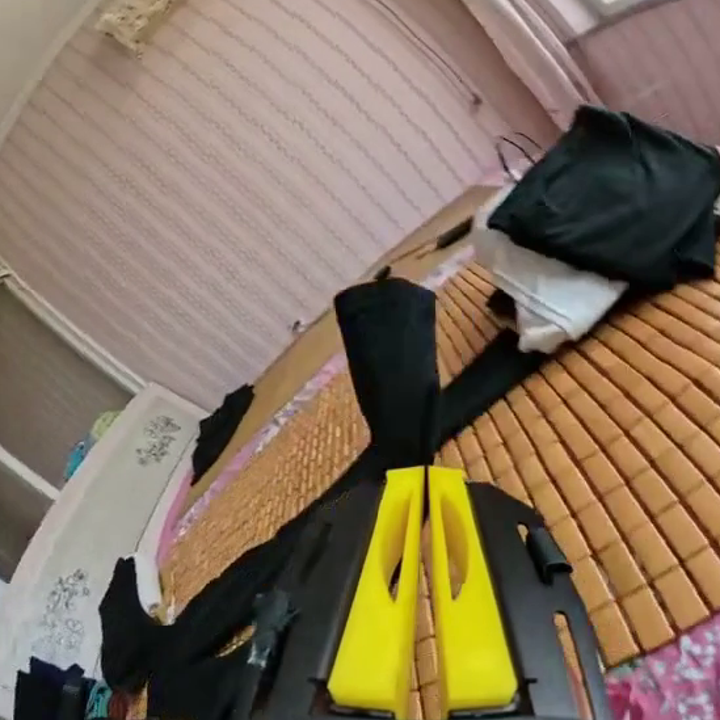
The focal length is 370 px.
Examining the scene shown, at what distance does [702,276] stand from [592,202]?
0.539 feet

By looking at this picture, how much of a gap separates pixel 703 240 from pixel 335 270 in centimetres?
191.0

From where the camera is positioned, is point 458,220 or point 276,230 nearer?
point 458,220

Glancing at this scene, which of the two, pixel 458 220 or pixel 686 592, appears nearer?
pixel 686 592

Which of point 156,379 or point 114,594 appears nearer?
point 114,594

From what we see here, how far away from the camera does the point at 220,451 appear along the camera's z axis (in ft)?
5.69

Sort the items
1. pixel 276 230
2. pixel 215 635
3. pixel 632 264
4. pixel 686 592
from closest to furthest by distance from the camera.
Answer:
pixel 686 592 → pixel 632 264 → pixel 215 635 → pixel 276 230

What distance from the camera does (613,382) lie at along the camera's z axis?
0.32 m

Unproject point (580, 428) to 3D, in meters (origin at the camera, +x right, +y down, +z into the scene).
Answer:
(0.209, 0.056, 0.306)

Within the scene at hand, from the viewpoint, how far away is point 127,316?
219.9 centimetres

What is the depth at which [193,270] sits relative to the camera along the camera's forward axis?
211.2 cm

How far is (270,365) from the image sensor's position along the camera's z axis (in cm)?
230.8

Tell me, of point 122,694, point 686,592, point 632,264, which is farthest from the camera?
point 122,694

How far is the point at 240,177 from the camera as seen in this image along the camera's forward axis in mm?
1912

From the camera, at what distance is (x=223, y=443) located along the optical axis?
176.3cm

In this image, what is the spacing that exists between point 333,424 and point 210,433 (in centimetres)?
141.6

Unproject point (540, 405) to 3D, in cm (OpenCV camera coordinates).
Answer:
(19.6, 4.3, 36.9)

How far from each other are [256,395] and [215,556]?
121.2 cm

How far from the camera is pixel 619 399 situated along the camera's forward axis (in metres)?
0.29

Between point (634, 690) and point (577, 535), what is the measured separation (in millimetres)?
128

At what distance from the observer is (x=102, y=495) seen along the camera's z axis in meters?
1.55

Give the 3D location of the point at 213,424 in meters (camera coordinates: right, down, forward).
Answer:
(-0.844, 0.325, 2.029)

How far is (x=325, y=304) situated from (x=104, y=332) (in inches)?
59.26
